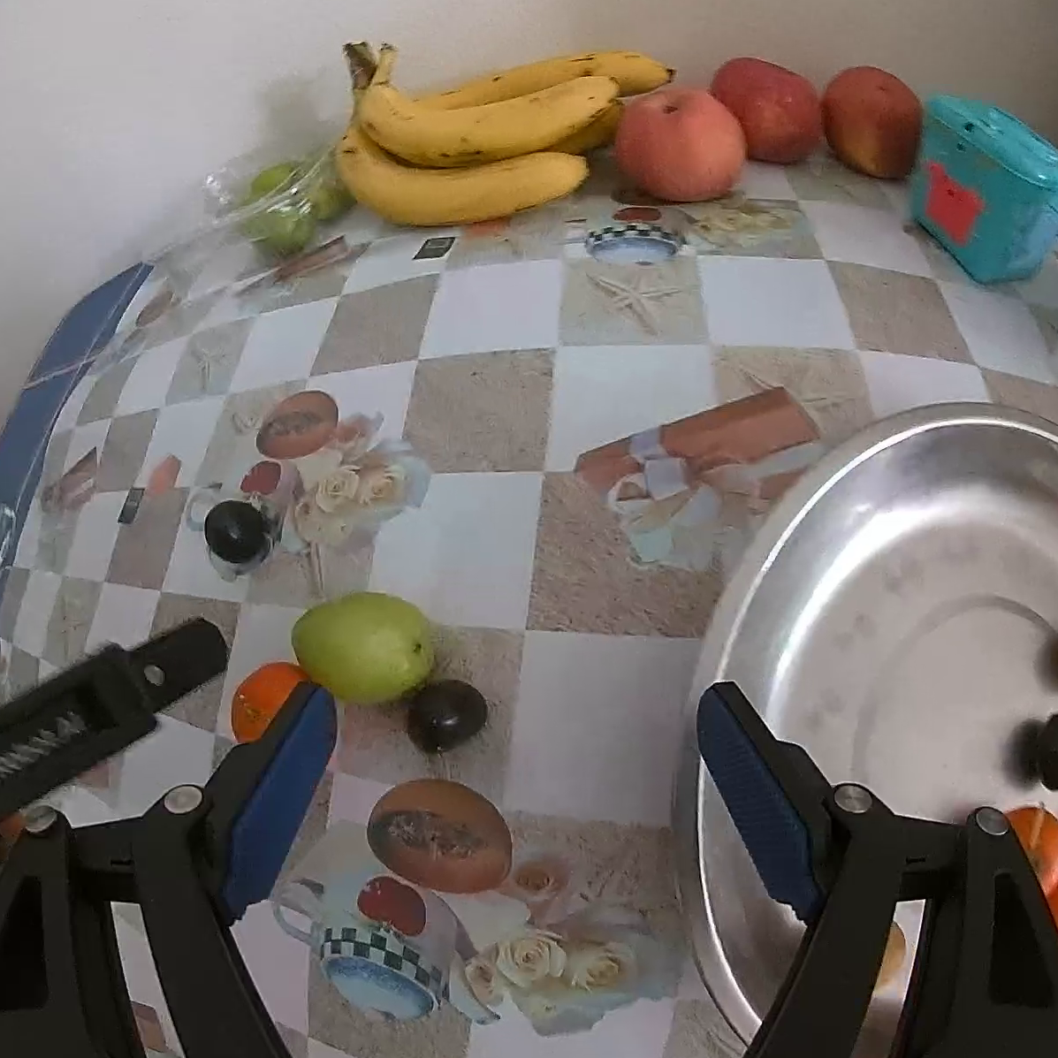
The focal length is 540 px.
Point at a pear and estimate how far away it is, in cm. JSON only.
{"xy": [365, 645], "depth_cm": 16.2}
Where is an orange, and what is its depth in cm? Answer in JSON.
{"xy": [262, 693], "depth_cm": 16.7}
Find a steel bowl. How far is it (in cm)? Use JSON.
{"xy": [891, 621], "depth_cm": 14.9}
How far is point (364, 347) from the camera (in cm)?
26.1
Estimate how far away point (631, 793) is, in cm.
15.5
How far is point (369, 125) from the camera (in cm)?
25.5
